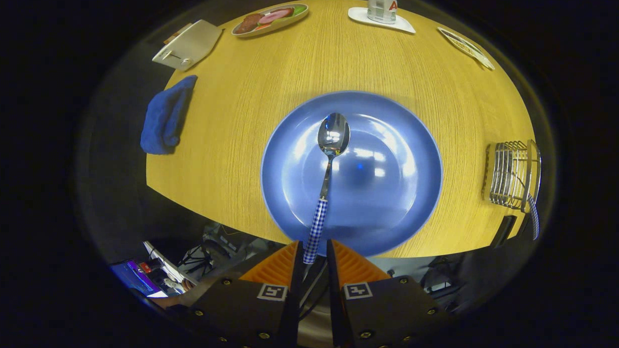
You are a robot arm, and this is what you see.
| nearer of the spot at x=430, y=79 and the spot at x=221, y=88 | the spot at x=430, y=79 |
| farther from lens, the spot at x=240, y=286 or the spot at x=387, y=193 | the spot at x=387, y=193 |
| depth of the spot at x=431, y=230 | 16.0 cm |
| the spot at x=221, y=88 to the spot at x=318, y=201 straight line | 29.1 cm |
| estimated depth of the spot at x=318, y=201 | 17.5 cm |
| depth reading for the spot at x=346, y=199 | 18.5 cm |
